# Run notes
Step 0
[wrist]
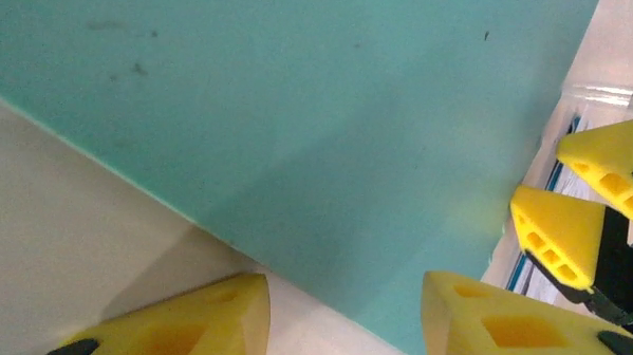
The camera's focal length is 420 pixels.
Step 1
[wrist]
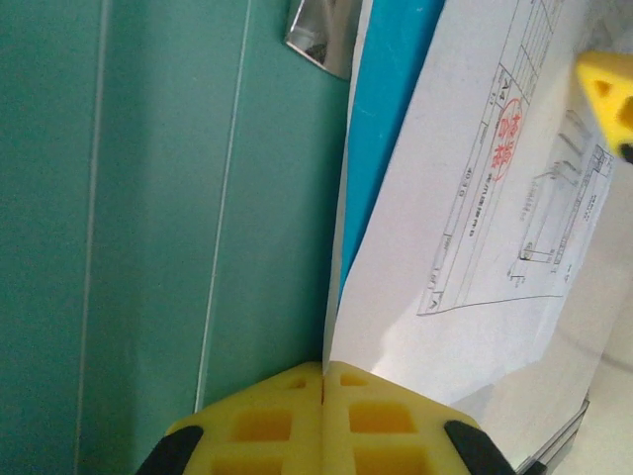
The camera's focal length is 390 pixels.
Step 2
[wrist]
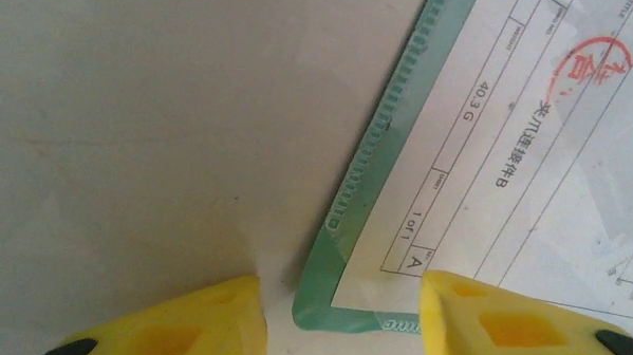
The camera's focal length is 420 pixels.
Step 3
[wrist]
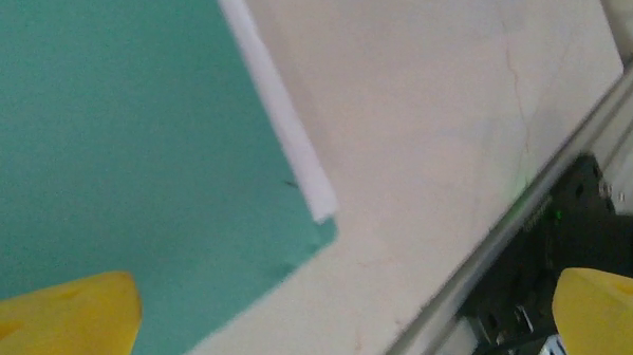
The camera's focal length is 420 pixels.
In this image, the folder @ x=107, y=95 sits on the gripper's left.
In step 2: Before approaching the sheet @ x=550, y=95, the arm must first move 4.6cm right and 4.0cm up.
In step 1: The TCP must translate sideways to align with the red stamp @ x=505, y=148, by 6.3cm right.
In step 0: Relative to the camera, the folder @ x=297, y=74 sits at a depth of 8.4cm.
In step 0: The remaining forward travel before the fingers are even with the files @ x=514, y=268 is 16.4cm.
